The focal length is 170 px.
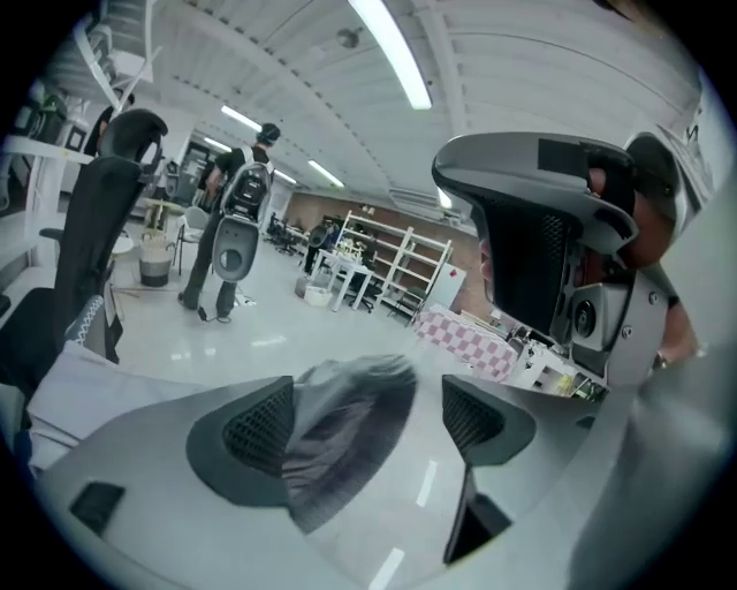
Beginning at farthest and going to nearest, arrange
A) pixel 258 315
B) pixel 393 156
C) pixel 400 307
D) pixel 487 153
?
1. pixel 400 307
2. pixel 393 156
3. pixel 258 315
4. pixel 487 153

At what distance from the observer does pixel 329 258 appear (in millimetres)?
2660

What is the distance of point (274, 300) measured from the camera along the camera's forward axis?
6.805 ft

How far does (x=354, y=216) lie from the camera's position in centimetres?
470.0

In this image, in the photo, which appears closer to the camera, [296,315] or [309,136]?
[296,315]

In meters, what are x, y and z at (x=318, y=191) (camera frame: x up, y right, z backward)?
(3.454, -1.768, -5.336)

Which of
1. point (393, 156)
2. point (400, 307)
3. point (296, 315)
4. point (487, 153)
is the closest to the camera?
point (487, 153)

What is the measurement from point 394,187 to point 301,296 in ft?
11.31

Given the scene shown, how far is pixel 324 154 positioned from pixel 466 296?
4805mm

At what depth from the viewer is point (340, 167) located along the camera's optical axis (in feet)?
12.63

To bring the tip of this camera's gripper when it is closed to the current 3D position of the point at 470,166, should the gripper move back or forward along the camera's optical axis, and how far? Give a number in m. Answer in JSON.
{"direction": "back", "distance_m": 0.047}

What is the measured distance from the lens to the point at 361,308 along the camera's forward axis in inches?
123.97

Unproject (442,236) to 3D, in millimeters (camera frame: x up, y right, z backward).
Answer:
(1424, 1847, -4124)

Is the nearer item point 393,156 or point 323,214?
point 393,156

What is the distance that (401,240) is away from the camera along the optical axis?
439.7 centimetres

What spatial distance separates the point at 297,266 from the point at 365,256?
203.6 centimetres

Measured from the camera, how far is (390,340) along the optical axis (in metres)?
2.36

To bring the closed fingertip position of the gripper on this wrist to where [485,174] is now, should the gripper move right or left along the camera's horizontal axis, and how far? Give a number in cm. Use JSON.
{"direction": "right", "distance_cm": 4.3}

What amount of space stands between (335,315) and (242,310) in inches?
48.24

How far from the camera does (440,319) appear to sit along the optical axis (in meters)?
1.24

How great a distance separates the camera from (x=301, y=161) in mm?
4042

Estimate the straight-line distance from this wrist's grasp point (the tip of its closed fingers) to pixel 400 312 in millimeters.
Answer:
3741

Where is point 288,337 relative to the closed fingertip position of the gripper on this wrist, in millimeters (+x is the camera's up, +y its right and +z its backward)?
(-364, -775, -1409)

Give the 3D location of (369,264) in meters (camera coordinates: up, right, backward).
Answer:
(0.468, -0.018, -2.846)

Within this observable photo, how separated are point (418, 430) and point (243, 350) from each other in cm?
143.6

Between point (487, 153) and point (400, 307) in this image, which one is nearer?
point (487, 153)

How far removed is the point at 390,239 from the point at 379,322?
2570mm
